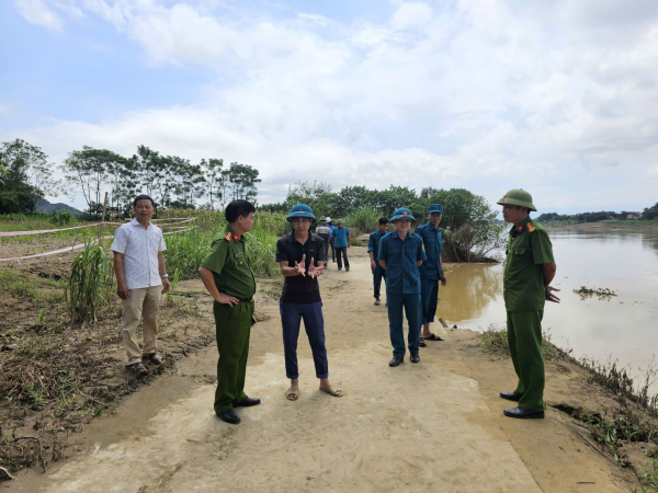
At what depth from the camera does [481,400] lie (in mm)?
3498

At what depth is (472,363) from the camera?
4598mm

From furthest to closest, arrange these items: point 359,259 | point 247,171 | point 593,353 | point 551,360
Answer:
point 247,171
point 359,259
point 593,353
point 551,360

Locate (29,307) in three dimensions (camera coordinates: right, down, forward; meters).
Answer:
(-4.17, 0.85, 5.27)

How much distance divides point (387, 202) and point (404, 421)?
29.7m

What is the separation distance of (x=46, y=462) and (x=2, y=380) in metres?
1.27

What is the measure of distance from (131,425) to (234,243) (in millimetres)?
1662

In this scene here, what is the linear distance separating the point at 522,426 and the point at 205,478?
2419 mm

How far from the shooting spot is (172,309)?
6.01 meters

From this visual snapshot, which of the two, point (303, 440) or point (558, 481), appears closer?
point (558, 481)

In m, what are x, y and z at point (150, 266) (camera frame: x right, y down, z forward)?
(-1.83, 0.21, 3.90)

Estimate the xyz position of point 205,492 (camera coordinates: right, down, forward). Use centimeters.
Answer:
(-73, 146, 224)

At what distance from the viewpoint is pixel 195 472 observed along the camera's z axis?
244 cm

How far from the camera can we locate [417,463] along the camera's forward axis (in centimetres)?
251

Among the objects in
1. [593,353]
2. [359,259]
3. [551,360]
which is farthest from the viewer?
[359,259]

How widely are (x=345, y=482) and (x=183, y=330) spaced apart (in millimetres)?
3579

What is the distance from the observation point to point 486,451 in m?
2.64

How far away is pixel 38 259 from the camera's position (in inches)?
337

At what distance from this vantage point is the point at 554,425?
10.0ft

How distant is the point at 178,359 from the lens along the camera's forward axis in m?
4.43

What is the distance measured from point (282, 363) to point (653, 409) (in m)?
3.77

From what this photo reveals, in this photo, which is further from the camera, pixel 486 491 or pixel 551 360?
pixel 551 360

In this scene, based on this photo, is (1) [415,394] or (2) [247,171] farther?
(2) [247,171]
